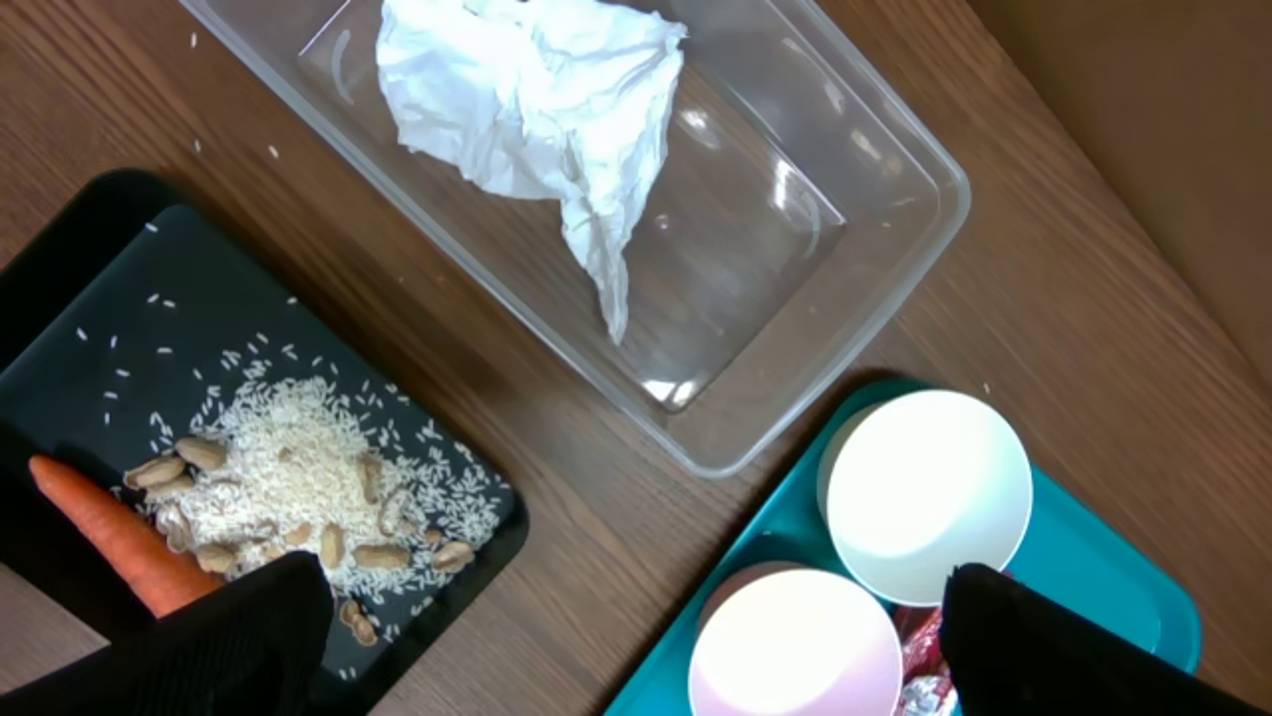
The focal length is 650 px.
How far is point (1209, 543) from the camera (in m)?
0.435
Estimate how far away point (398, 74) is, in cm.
33.5
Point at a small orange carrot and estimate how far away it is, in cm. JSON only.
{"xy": [110, 541], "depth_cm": 32.5}
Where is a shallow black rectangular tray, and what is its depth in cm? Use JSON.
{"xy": [120, 259], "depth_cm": 33.5}
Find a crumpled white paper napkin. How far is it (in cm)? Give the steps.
Pixel: (537, 100)
Edge pixels: (399, 135), (655, 181)
Size in pixels = sqrt((655 - 399)**2 + (181 - 135)**2) = 260 px
Physical size ~ 13.5 cm
Distance = focal length * physical size / size in pixels = 650 * 13.5 / 260 = 33.8 cm
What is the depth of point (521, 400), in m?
0.370
